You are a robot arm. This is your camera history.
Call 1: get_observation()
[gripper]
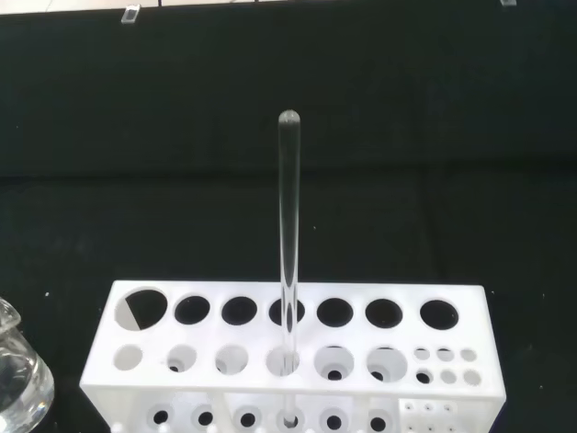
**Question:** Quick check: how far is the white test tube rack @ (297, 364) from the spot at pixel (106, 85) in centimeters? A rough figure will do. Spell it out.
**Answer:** forty-seven centimetres

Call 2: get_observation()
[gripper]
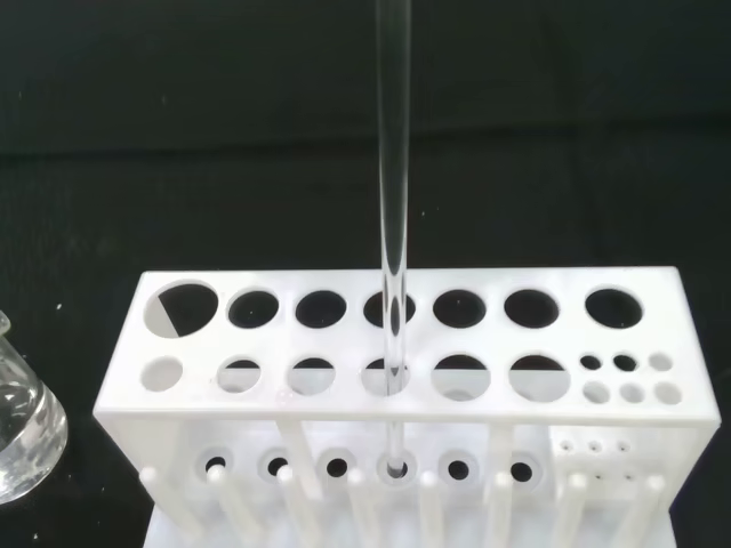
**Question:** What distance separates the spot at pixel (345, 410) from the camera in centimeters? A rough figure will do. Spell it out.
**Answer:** twenty-five centimetres

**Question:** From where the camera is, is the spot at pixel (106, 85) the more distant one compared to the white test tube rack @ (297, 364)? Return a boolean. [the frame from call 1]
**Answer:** true

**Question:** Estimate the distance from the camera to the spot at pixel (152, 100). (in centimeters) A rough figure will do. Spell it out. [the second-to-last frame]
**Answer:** sixty-three centimetres

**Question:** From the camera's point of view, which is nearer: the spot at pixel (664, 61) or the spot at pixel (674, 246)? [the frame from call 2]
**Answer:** the spot at pixel (674, 246)

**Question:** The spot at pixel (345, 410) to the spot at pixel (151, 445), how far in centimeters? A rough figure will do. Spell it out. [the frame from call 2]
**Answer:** ten centimetres

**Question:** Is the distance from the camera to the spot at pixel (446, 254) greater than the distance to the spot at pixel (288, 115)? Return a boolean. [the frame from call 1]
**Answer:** true

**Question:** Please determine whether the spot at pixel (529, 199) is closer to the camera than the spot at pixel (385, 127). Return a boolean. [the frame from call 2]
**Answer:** false

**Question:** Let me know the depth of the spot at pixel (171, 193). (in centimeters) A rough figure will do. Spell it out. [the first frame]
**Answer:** fifty-three centimetres

